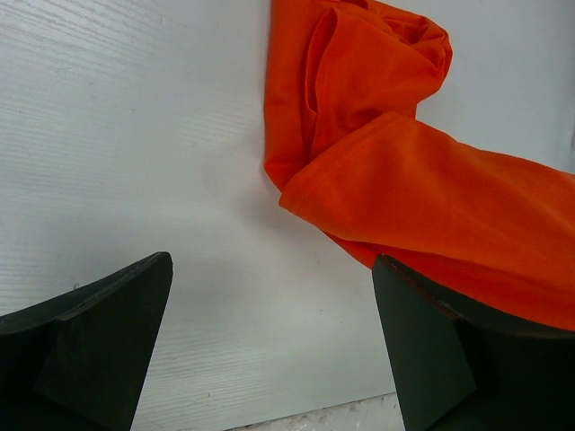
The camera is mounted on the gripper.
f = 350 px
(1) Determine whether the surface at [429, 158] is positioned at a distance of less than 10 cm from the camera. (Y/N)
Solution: N
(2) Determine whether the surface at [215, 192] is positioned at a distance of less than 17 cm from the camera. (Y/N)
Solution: N
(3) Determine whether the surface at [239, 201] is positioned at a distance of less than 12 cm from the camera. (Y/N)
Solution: N
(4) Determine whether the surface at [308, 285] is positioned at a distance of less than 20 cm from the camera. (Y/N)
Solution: N
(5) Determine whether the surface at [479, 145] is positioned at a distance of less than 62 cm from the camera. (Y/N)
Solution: Y
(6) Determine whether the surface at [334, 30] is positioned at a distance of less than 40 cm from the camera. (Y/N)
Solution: Y
